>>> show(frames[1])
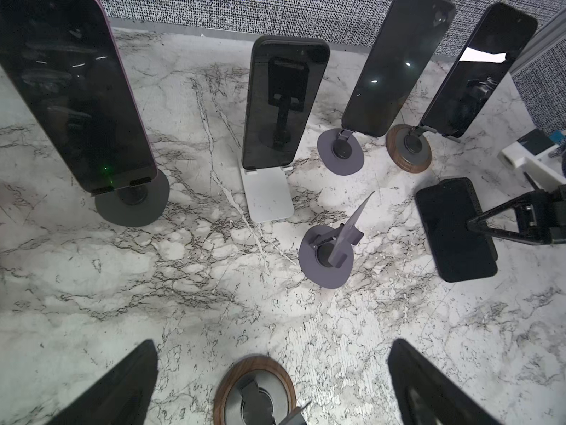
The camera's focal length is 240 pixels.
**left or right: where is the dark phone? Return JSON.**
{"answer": "right"}

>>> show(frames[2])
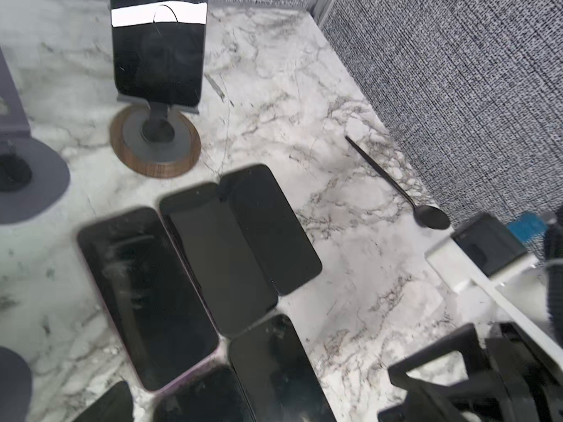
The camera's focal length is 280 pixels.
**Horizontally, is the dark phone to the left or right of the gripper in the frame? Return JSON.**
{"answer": "left"}

